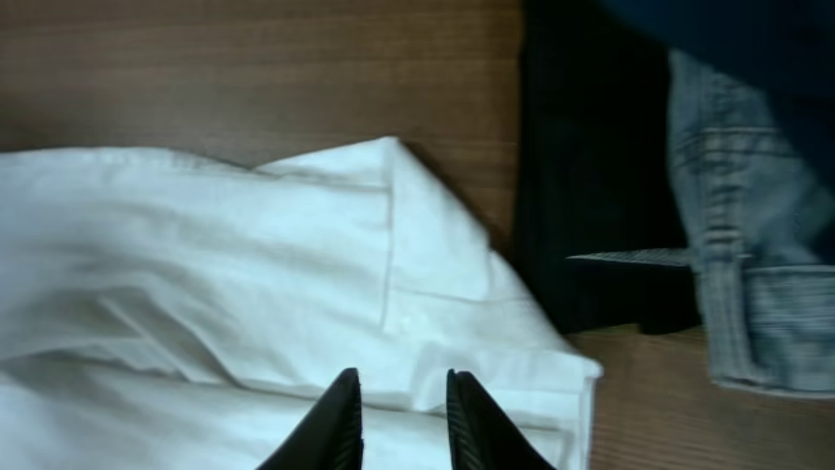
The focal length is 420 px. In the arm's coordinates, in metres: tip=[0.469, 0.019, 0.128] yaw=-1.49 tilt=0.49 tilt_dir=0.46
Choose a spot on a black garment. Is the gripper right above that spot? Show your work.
Black garment: at (595, 204)
Where the gripper would land: (462, 304)
Error right in the picture ≈ 0.058 m
Error up in the picture ≈ 0.049 m
Picture right, in the arm's axes = (cos(yaw), sin(yaw)) = (cos(-1.49), sin(-1.49)) = (0.081, -0.997)
Picture up, in the arm's axes = (-sin(yaw), cos(yaw)) = (0.997, 0.081)
Move = error right × picture right + error up × picture up = 0.058 × (0.081, -0.997) + 0.049 × (0.997, 0.081) = (0.054, -0.054) m
New position = tip + move = (0.469, 0.019) + (0.054, -0.054) = (0.523, -0.035) m
Distance to move = √(0.054² + (-0.054)²) = 0.076 m
Lined up (within 0.02 m)? 0.076 ≥ 0.02, so no
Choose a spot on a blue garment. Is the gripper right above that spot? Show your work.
Blue garment: at (763, 39)
Where the gripper would land: (462, 304)
Error right in the picture ≈ 0.096 m
Error up in the picture ≈ 0.094 m
Picture right, in the arm's axes = (cos(yaw), sin(yaw)) = (cos(-1.49), sin(-1.49)) = (0.081, -0.997)
Picture up, in the arm's axes = (-sin(yaw), cos(yaw)) = (0.997, 0.081)
Move = error right × picture right + error up × picture up = 0.096 × (0.081, -0.997) + 0.094 × (0.997, 0.081) = (0.101, -0.088) m
New position = tip + move = (0.469, 0.019) + (0.101, -0.088) = (0.570, -0.069) m
Distance to move = √(0.101² + (-0.088)²) = 0.134 m
Lined up (within 0.02 m)? 0.134 ≥ 0.02, so no
